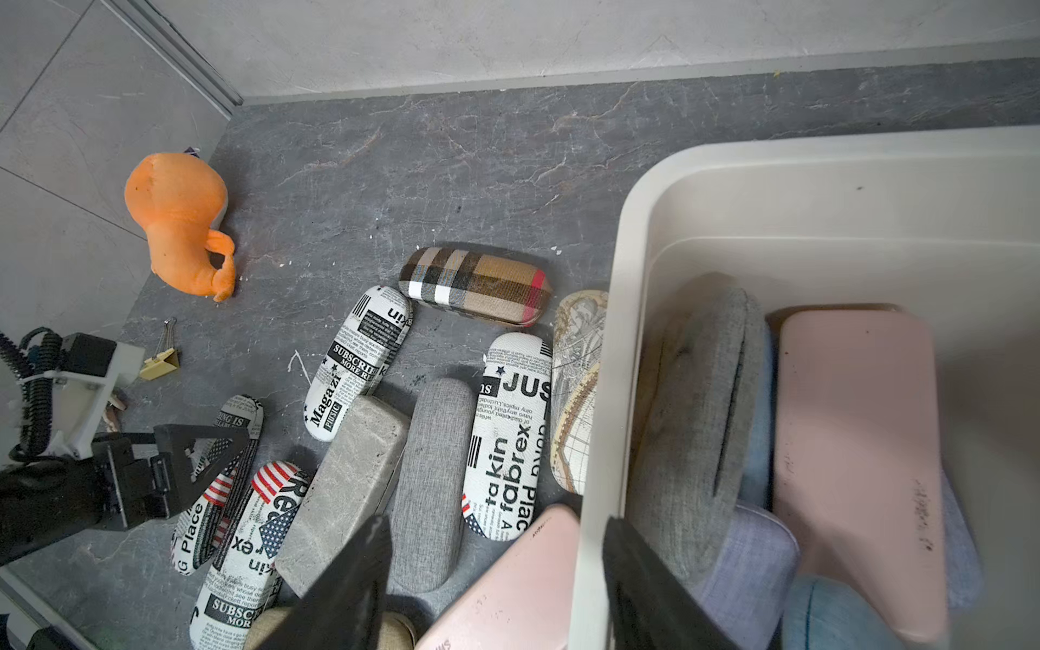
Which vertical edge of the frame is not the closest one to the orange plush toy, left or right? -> right
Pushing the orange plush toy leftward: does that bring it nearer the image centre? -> no
